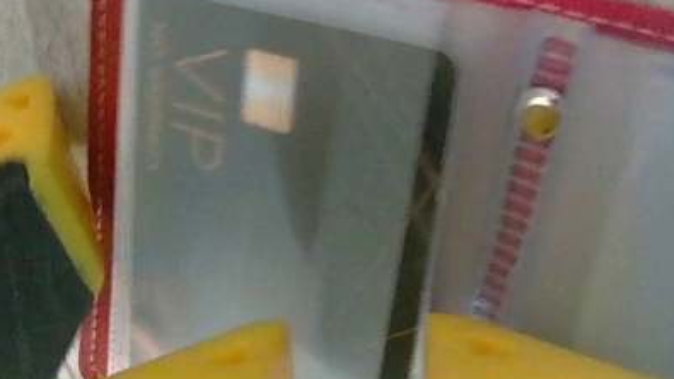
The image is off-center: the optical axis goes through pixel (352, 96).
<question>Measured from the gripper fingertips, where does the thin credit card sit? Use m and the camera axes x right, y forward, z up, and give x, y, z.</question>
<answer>(-0.012, 0.015, 0.027)</answer>
